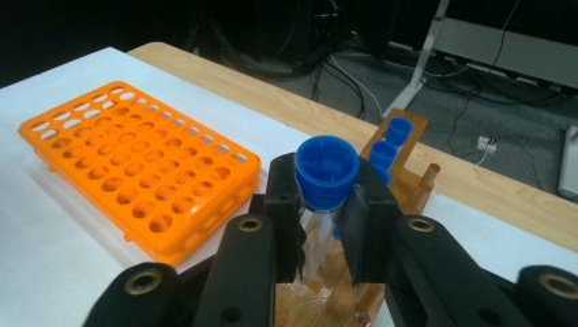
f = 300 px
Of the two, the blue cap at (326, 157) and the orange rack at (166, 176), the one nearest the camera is the blue cap.
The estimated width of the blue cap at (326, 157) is 1.4 cm.
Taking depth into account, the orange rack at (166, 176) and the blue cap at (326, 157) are 22.6 cm apart.
